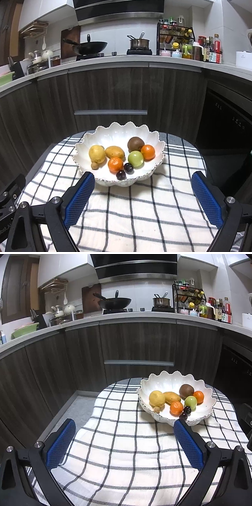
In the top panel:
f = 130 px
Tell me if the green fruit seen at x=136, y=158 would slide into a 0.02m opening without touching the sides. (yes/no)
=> No
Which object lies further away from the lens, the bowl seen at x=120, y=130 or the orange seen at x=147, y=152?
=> The bowl
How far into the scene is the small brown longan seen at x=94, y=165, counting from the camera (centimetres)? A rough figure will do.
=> 37cm
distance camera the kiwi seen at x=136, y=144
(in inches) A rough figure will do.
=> 17in
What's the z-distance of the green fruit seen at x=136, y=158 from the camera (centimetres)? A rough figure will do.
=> 38cm
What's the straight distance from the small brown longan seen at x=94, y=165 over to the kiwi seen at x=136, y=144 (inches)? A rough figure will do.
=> 6in
